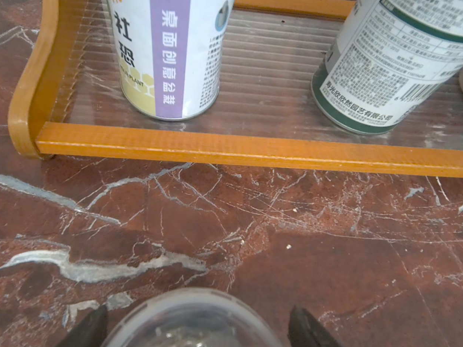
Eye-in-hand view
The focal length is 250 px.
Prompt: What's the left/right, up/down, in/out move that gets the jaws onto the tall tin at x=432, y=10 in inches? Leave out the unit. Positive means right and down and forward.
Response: [4.6, -4.0, 3.2]

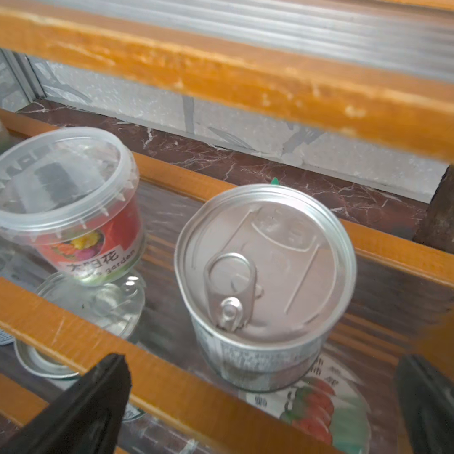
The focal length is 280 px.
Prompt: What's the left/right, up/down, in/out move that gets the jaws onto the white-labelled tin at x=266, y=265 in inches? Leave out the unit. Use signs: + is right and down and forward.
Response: [0.1, -0.5, 1.3]

